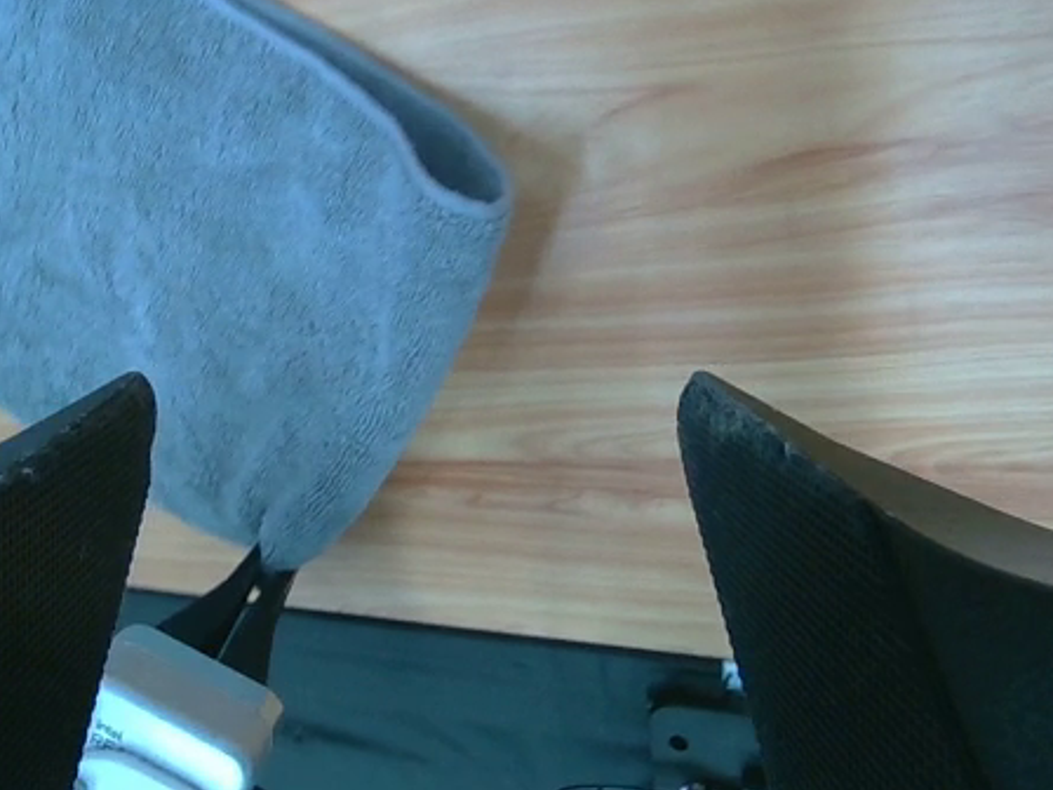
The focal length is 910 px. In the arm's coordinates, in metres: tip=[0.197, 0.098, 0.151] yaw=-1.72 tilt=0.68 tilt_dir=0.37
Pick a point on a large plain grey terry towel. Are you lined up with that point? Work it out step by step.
Large plain grey terry towel: at (66, 149)
Going straight down, the gripper lands at: (594, 214)
Offset right in the picture ≈ -0.180 m
Offset up in the picture ≈ 0.013 m
Picture right, in the arm's axes = (cos(yaw), sin(yaw)) = (cos(-1.72), sin(-1.72)) = (-0.149, -0.989)
Picture up, in the arm's axes = (-sin(yaw), cos(yaw)) = (0.989, -0.149)
Move = offset right · picture right + offset up · picture up = -0.180 · (-0.149, -0.989) + 0.013 · (0.989, -0.149) = (0.040, 0.176) m
Target = tip + move = (0.197, 0.098) + (0.040, 0.176) = (0.237, 0.274) m
Distance to move = √(0.040² + 0.176²) = 0.180 m
Lined up (within 0.02 m)? 0.180 ≥ 0.02, so no
